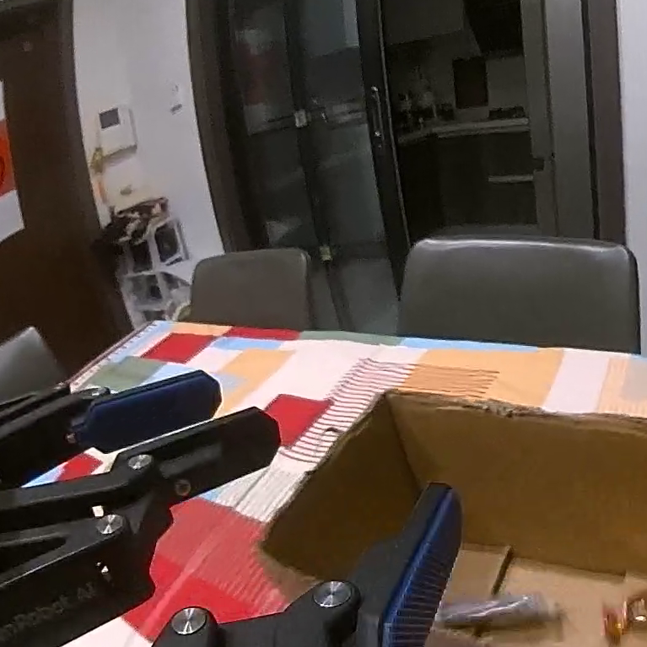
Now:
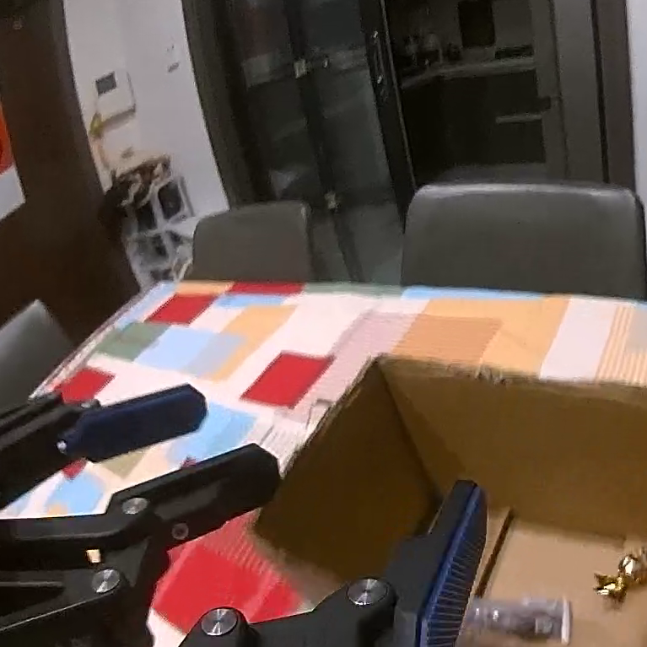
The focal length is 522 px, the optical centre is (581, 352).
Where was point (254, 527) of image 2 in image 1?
[261, 545]
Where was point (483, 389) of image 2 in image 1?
[490, 421]
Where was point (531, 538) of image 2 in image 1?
[532, 574]
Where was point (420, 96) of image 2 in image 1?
[414, 153]
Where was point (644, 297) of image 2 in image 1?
[636, 351]
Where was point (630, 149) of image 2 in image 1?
[621, 210]
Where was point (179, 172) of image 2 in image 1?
[176, 215]
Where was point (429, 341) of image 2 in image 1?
[429, 385]
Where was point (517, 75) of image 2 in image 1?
[510, 135]
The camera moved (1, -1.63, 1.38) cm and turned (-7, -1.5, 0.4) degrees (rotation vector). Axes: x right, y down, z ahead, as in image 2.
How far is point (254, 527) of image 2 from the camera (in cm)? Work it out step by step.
Same point in image 1: (261, 545)
Lens distortion: too large to triangulate
Depth by eye ~ 21.0 cm
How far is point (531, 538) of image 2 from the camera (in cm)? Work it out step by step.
Same point in image 1: (532, 574)
Lens distortion: too large to triangulate
Depth by eye ~ 36.4 cm
